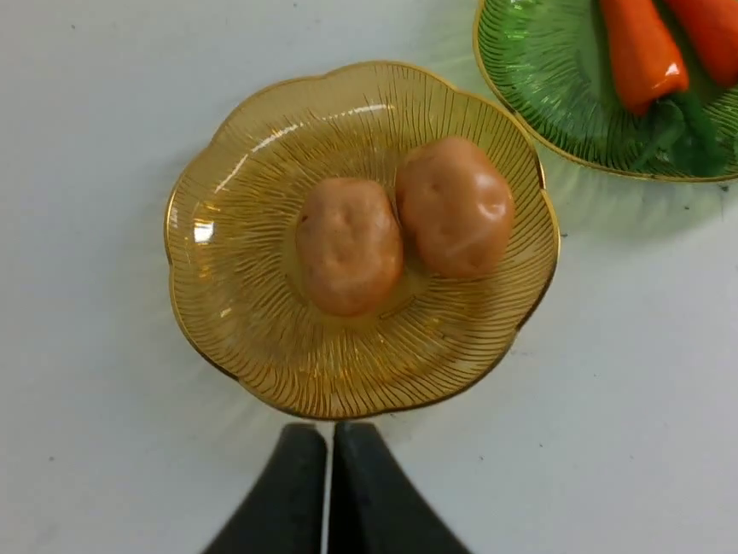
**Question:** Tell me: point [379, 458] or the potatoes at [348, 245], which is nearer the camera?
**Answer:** Of point [379, 458] and the potatoes at [348, 245], nearest the camera position is point [379, 458].

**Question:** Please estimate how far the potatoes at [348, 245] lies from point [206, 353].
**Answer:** The actual distance between the potatoes at [348, 245] and point [206, 353] is close to 10.9 centimetres.

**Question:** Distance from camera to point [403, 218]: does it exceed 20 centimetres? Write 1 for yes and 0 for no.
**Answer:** 1

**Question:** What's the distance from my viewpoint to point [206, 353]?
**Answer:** The camera is separated from point [206, 353] by 46.2 centimetres.

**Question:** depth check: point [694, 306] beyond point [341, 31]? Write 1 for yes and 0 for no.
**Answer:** 0

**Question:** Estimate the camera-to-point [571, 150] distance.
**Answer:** Point [571, 150] has a depth from the camera of 51.2 centimetres.

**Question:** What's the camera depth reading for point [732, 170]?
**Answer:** In camera coordinates, point [732, 170] has a depth of 49.0 centimetres.

